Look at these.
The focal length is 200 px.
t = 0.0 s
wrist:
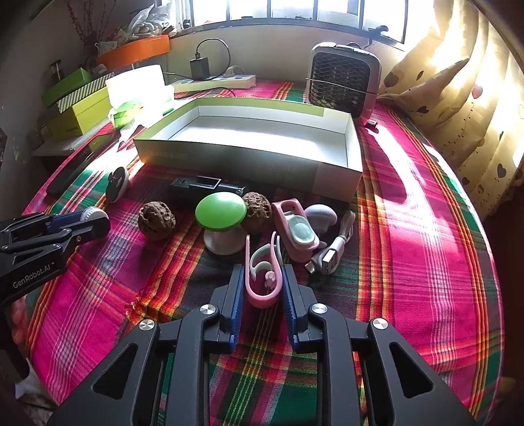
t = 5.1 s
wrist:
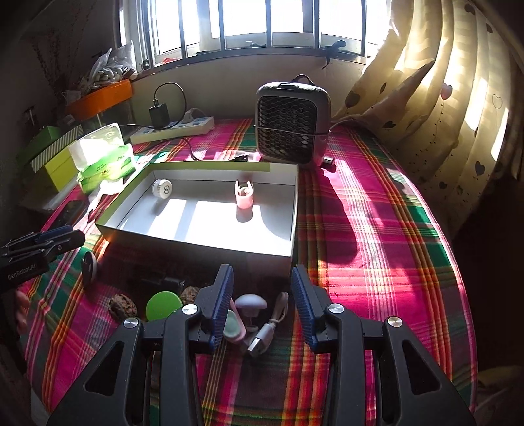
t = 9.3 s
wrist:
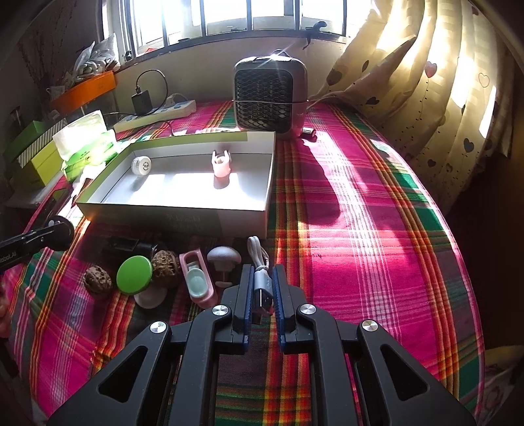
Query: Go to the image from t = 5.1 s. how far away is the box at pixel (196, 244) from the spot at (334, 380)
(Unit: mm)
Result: 150 mm.
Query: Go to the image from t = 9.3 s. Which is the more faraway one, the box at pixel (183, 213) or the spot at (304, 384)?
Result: The box at pixel (183, 213).
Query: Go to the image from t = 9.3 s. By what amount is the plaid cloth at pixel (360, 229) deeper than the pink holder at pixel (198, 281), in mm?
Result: 51 mm.
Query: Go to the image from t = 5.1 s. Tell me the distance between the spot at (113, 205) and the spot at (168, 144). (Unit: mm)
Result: 280 mm.
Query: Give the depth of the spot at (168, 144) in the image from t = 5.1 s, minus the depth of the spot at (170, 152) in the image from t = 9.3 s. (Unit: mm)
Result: 165 mm.
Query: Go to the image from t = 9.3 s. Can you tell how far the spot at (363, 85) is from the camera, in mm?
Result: 368 mm.
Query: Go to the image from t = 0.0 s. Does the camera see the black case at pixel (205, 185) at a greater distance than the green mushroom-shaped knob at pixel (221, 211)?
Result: Yes.
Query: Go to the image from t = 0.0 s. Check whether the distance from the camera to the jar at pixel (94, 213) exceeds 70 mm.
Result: Yes.
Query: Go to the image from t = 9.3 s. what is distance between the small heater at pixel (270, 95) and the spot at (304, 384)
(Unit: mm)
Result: 323 mm.
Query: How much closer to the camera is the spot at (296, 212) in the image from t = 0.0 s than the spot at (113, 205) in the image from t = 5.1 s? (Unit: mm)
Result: 85 mm.
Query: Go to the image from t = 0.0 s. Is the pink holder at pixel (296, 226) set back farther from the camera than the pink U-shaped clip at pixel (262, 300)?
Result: Yes.
